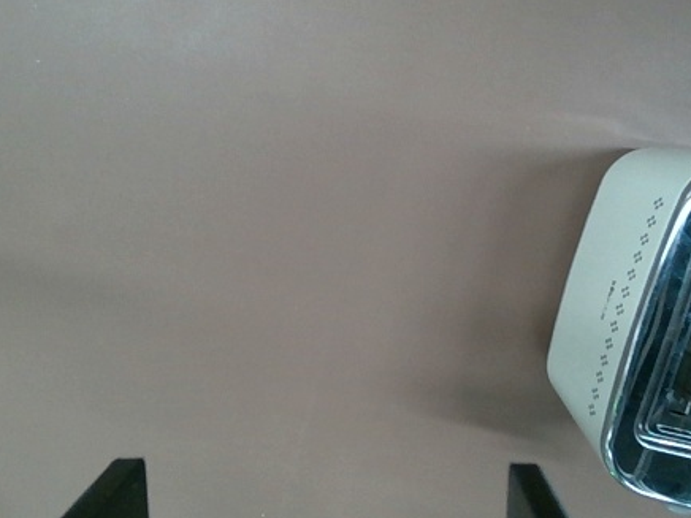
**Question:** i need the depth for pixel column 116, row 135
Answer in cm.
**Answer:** 57.3 cm

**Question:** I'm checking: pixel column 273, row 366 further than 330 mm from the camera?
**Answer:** yes

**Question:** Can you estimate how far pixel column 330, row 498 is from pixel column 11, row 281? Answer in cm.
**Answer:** 38.3 cm

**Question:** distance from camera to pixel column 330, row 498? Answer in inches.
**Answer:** 24.9 in

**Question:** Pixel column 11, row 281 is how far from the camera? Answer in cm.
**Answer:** 60.8 cm

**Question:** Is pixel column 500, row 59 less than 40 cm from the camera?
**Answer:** no

